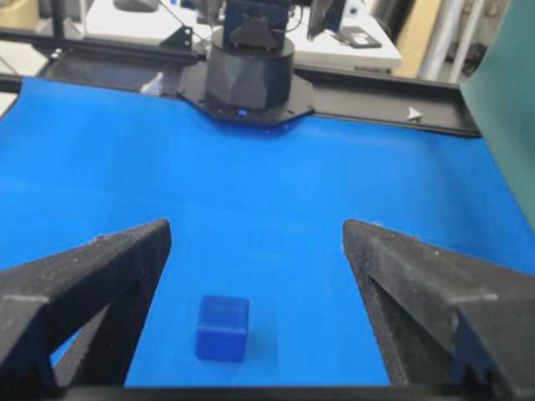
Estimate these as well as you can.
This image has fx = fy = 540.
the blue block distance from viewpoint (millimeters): 421
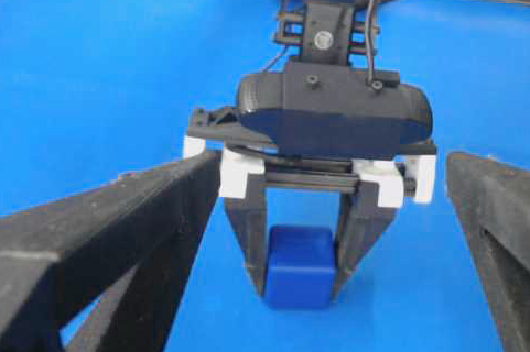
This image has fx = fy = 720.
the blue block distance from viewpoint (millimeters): 420
